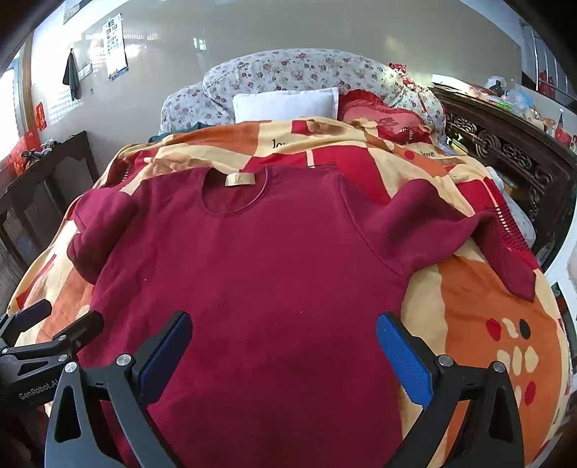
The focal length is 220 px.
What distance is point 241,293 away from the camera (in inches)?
8.21

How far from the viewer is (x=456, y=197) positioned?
364 millimetres

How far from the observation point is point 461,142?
38.67 inches

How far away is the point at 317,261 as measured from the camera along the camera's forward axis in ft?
0.714

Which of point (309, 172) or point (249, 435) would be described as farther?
point (309, 172)

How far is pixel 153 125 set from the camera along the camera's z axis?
3.524ft

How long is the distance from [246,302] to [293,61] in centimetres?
94.4

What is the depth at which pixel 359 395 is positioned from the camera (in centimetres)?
13.6

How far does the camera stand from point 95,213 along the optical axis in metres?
0.243

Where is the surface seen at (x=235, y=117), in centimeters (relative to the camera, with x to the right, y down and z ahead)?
(-19.7, -52.8, 76.8)

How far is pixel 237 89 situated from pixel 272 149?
539mm

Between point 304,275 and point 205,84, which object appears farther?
point 205,84

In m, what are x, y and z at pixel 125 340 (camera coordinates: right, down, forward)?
(-0.165, 0.095, 0.171)

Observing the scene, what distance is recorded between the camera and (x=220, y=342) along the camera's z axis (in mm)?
179

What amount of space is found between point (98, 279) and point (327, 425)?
0.296m

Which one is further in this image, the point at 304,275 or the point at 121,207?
the point at 121,207

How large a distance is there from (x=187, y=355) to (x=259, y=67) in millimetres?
991
